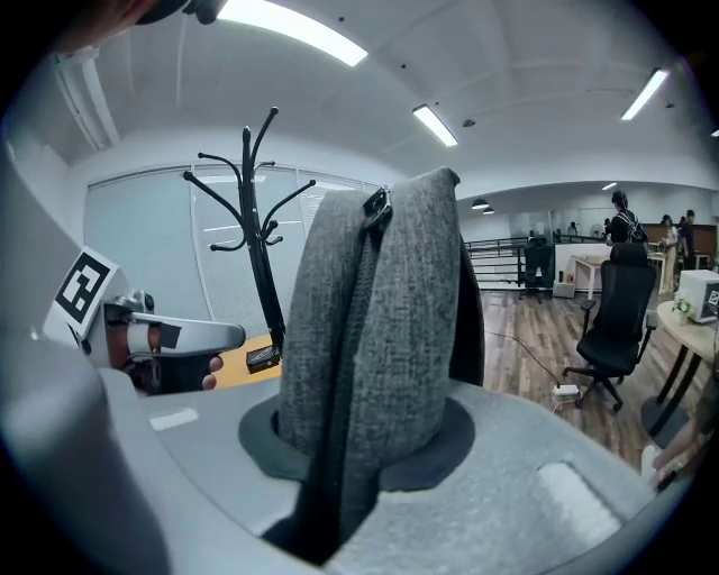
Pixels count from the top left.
> Let me know the depth of pixel (430, 153). In meters, please. Digits only.
2.54
> Distance of pixel (302, 143) from camera < 1 m? True or false?
false
> From this vantage point, how far off is pixel (495, 202) (meters)? Digits only.
3.02
> Range to pixel (246, 372) (meters)? Digits only.
0.77
> How far away does pixel (509, 321) sit from the point where this was shot (meters)? Digits only.
1.93
> How far off is pixel (249, 206) from whoever took this picture (meters)? Digits only.
0.39
> What depth does the camera see pixel (364, 128) at (meters)? Digits only.
2.02
> Estimate, in the real 3D scene, the distance from pixel (364, 128) to pixel (246, 372). In meters, please. Digits only.
3.16
